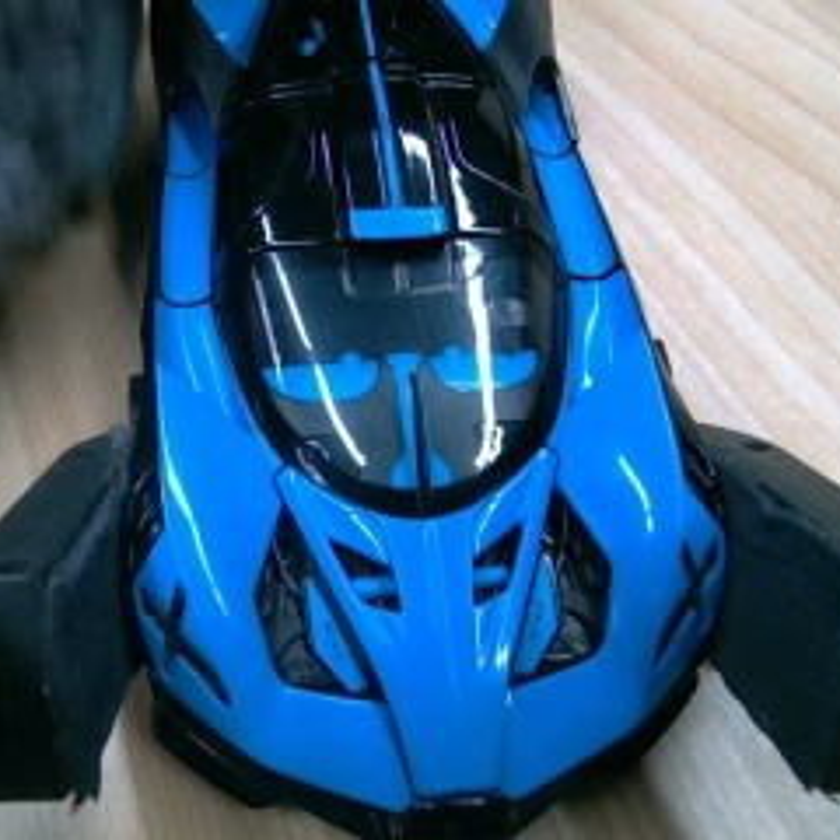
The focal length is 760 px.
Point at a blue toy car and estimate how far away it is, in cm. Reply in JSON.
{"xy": [432, 551], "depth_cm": 7.2}
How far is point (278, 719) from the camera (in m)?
0.07
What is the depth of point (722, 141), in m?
0.15
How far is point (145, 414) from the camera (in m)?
0.08
